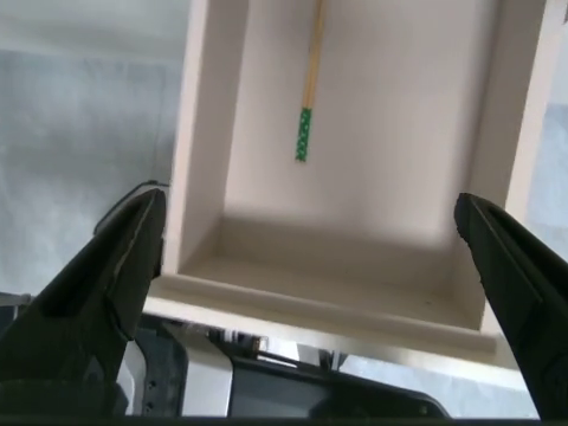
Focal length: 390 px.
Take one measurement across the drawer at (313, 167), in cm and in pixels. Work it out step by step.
True size ~ 34.1 cm
Edge pixels: (175, 152), (527, 192)
Size in pixels = sqrt((527 - 175)**2 + (192 - 152)**2) = 354 px
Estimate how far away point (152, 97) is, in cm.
89.7
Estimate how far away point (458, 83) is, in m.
0.47
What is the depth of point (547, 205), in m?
0.81
